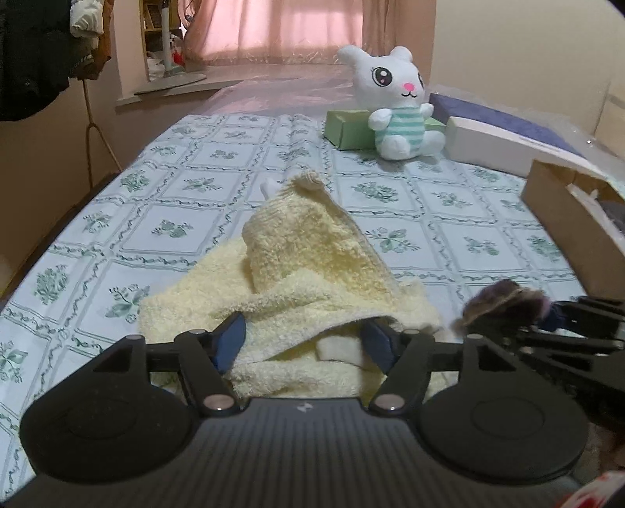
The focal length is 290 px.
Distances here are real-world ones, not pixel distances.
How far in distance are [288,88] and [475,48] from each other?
0.90 meters

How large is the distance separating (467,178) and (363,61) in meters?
0.22

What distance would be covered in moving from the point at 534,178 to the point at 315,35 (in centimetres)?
175.9

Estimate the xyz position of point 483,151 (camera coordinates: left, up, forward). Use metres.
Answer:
(-0.282, 0.152, 0.379)

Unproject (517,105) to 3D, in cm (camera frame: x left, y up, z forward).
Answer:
(-103.7, 69.4, 100.3)

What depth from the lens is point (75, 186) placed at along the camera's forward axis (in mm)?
1044

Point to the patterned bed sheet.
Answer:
(175, 188)

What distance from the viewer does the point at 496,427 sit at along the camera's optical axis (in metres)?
0.04

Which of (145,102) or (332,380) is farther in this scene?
(145,102)

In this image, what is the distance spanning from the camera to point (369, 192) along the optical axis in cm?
30.8

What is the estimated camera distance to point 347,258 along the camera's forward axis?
153 millimetres

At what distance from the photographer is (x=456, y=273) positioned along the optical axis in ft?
0.72

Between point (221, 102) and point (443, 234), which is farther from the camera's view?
point (221, 102)

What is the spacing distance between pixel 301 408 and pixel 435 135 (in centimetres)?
41.1

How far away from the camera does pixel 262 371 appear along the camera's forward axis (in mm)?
120

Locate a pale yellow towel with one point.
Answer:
(312,254)

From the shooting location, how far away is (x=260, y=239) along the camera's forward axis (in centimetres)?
15.4

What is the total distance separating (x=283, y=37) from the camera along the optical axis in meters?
1.50

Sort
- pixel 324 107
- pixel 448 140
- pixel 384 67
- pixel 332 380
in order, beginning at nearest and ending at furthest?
1. pixel 332 380
2. pixel 384 67
3. pixel 448 140
4. pixel 324 107
